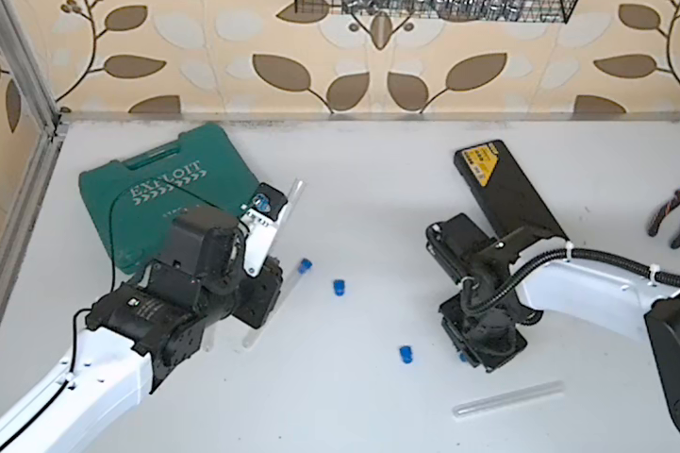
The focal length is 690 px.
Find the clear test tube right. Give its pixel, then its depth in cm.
(555, 385), 92.5 cm
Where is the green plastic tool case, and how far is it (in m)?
(136, 207), 1.050 m
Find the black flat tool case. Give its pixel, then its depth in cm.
(501, 191), 110.0 cm
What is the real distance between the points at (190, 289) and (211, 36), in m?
0.62
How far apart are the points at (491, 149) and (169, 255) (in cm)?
68.3
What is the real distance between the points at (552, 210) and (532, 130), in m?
0.20
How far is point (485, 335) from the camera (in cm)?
82.5
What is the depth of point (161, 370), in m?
0.57
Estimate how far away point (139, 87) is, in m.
1.22
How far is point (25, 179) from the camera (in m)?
1.21
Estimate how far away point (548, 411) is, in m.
0.90
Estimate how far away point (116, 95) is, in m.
1.23
